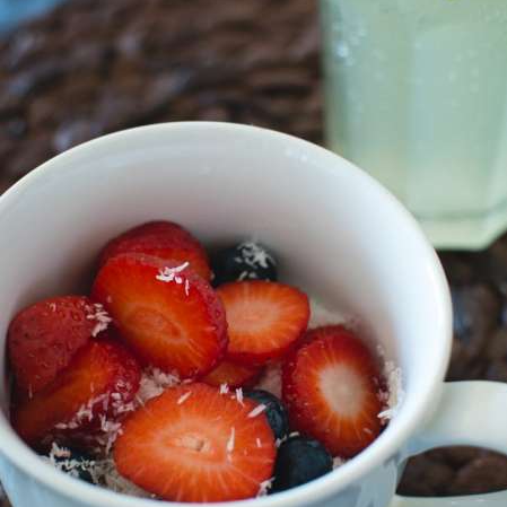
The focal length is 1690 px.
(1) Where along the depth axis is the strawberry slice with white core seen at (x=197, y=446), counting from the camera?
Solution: 33.7 cm
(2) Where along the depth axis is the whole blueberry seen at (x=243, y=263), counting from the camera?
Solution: 38.6 cm
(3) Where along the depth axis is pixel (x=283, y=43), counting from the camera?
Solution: 51.4 cm
